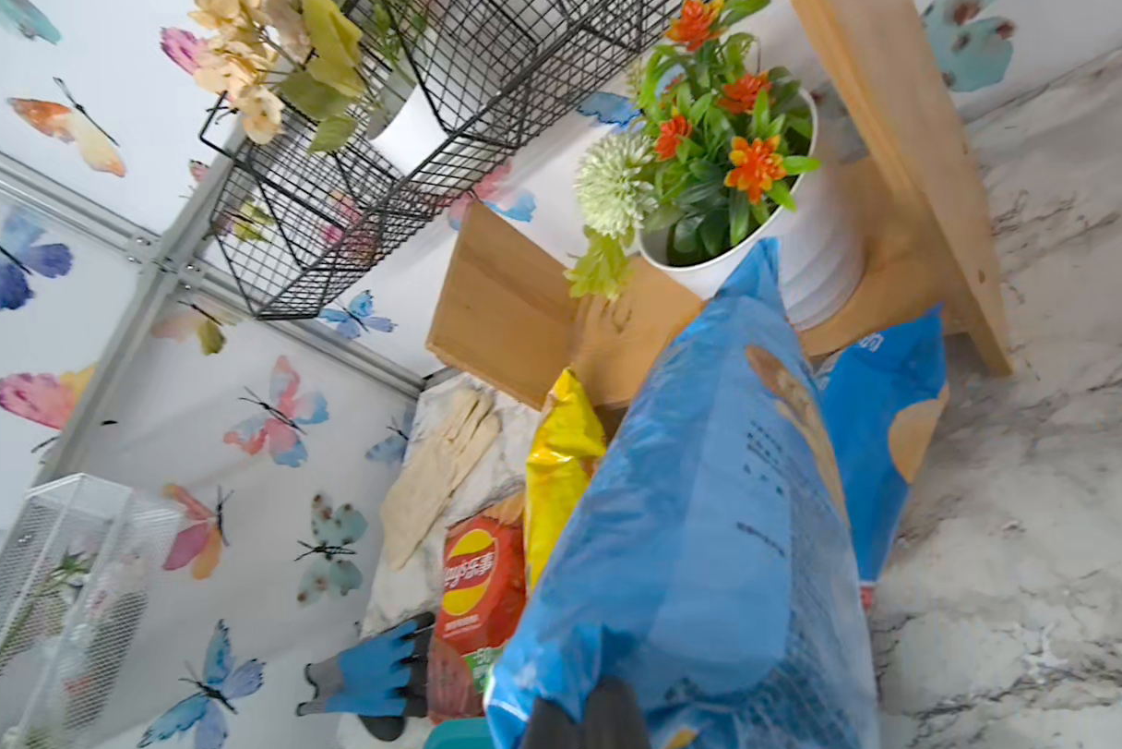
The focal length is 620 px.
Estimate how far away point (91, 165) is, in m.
0.72
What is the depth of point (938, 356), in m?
0.32
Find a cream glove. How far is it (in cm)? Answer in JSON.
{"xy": [442, 457], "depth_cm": 84.6}
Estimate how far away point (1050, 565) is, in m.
0.35
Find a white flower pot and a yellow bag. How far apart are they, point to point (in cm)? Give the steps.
White flower pot: at (817, 234), depth ≈ 35.9 cm
Yellow bag: at (571, 434), depth ≈ 49.8 cm
Offset in the image plane ≈ 18.6 cm
Depth offset = 49.8 - 35.9 = 13.9 cm
Distance = sqrt(offset in the image plane^2 + depth offset^2) = sqrt(18.6^2 + 13.9^2) = 23.2 cm
